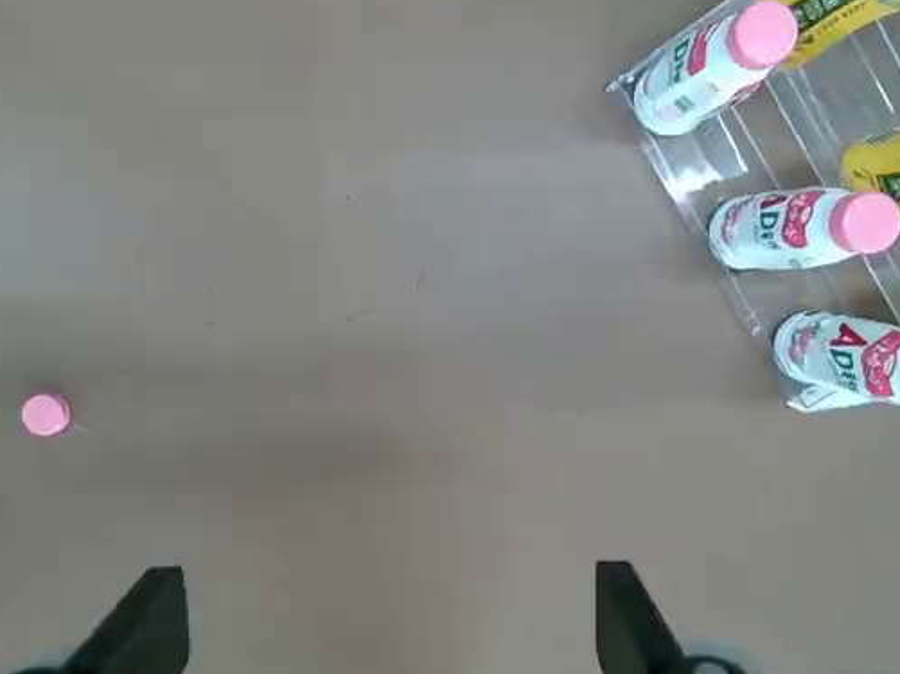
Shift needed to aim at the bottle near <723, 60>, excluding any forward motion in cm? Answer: right: 19.8, up: 19.3
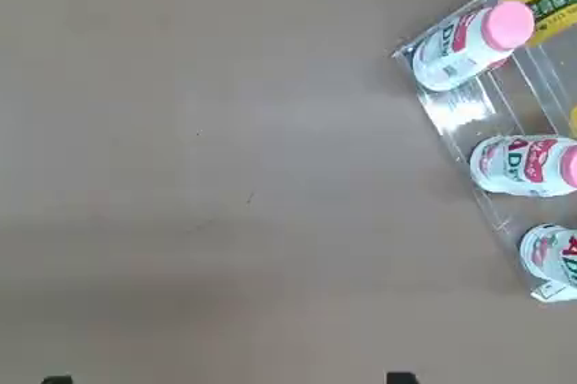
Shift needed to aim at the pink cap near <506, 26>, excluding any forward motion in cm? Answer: right: 20.9, up: 15.9
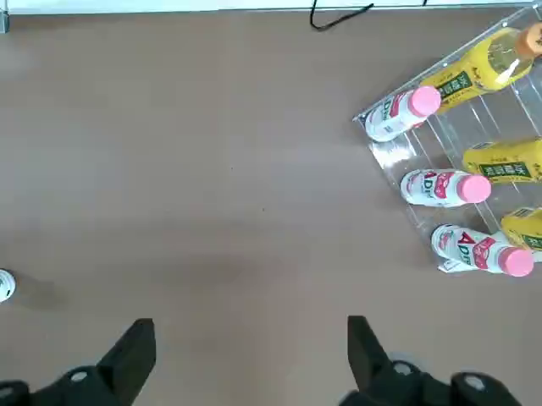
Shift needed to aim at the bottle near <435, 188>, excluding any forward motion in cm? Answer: right: 26.0, up: 3.9
